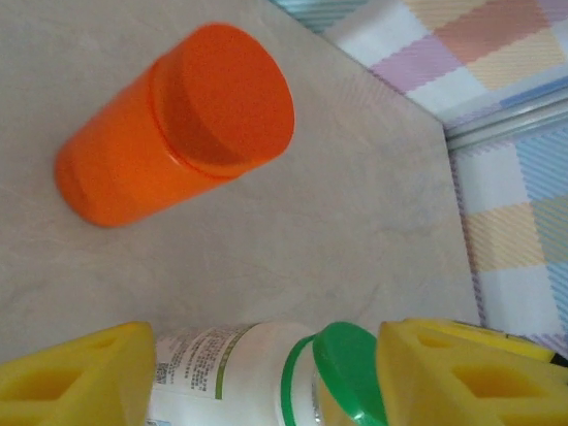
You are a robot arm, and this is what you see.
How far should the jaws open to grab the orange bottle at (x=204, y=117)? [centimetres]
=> 4.5 centimetres
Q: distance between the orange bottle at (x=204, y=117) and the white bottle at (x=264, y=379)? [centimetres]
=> 9.2 centimetres
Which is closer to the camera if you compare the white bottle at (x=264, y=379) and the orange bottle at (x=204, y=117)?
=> the orange bottle
